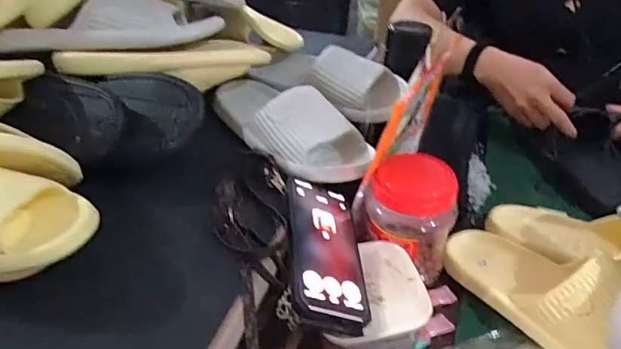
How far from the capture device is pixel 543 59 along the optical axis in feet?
3.20

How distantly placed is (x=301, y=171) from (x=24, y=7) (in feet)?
1.20

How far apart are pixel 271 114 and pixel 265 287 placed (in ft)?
0.69

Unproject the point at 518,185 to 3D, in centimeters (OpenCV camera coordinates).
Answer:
(31.0, 1.6, 71.9)

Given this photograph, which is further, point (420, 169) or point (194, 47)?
point (194, 47)

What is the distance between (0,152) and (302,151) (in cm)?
27.9

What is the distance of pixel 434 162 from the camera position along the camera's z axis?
508 millimetres

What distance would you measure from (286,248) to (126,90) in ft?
0.77

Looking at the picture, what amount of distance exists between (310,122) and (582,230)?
369 millimetres

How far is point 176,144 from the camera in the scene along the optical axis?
0.49m

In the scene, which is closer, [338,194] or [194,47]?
[338,194]

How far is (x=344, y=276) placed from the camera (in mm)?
450

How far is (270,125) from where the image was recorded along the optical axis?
55.2 cm

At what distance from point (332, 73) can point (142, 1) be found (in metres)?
0.25

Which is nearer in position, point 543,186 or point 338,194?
point 338,194

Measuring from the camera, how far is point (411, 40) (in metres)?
0.68

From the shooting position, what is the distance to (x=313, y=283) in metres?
0.42

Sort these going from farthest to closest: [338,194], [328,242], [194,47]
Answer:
[194,47] → [338,194] → [328,242]

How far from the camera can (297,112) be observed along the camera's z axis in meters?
0.54

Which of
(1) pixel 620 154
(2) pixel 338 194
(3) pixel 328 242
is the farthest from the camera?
(1) pixel 620 154

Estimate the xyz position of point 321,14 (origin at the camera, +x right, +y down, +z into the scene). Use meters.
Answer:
(0.027, -0.403, 1.218)

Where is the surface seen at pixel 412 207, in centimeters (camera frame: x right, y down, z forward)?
(10.5, 3.4, 49.9)

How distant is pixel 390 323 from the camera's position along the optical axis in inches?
17.22
